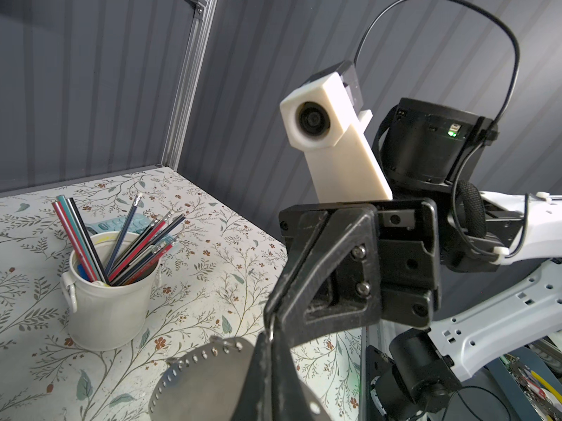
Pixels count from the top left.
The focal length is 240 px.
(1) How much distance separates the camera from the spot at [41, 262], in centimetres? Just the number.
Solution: 34.7
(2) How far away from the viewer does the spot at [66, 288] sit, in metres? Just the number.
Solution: 0.247
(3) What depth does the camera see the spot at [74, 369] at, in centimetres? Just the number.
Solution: 27.0
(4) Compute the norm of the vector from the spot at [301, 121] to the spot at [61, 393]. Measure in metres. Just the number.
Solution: 0.365
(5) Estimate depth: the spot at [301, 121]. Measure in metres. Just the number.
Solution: 0.142
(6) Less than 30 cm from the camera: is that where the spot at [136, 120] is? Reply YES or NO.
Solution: NO.
